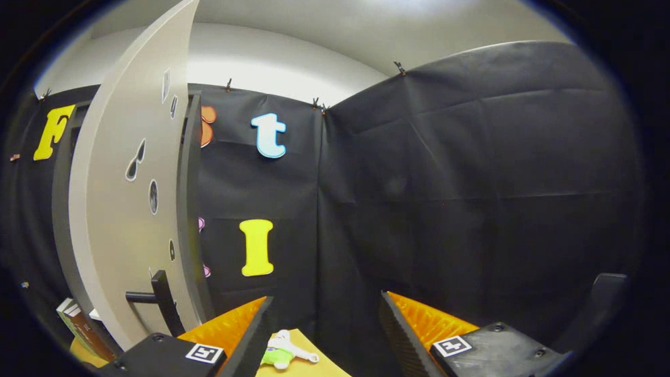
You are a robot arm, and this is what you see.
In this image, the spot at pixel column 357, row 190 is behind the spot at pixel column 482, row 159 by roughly 506 mm.
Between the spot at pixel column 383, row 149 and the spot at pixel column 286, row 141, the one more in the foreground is the spot at pixel column 383, row 149.
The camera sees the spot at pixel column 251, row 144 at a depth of 1168 mm.
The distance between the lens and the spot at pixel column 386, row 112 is 1049 mm.
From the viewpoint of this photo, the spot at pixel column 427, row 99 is 847 mm away.
